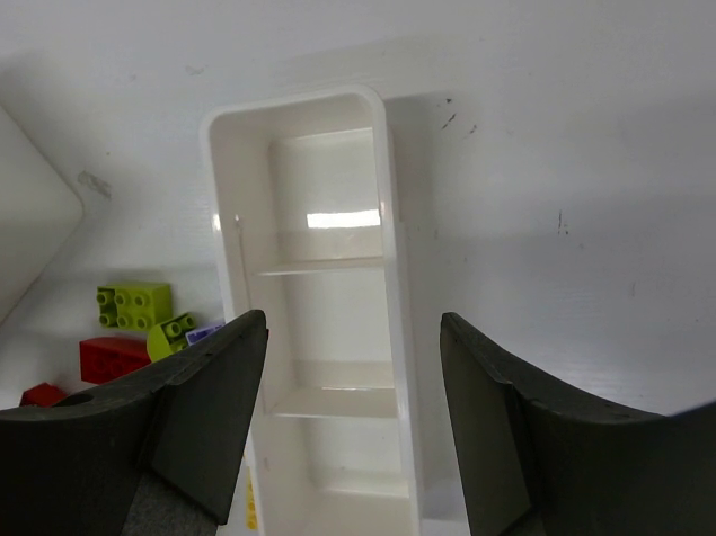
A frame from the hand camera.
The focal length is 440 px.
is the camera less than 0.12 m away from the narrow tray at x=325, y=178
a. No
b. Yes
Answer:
a
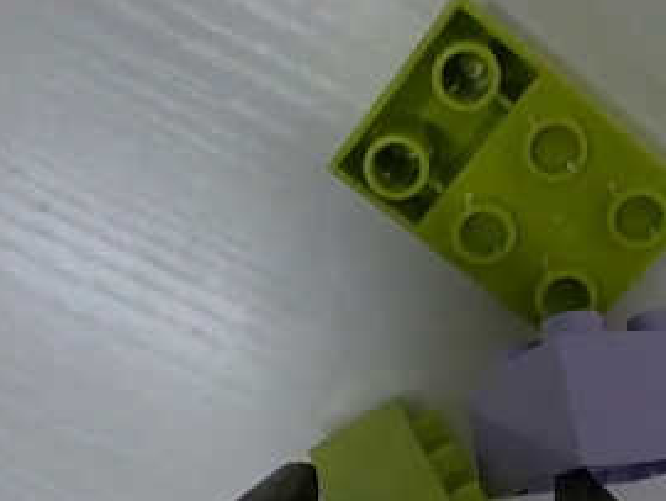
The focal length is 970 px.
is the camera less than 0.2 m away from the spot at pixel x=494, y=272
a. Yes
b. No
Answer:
a
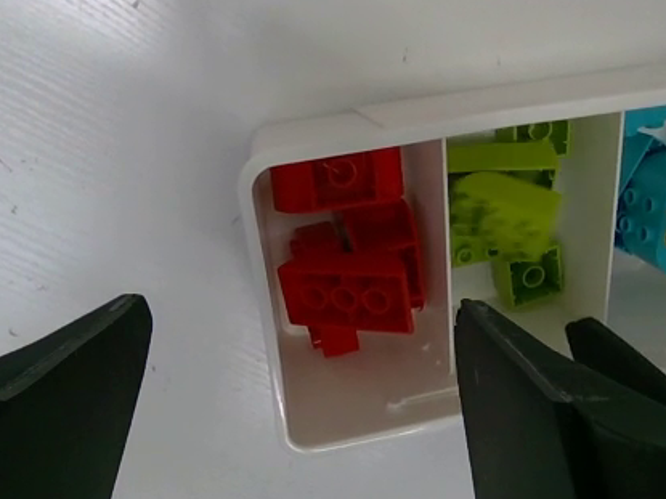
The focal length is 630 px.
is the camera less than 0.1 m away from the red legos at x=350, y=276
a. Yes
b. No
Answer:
b
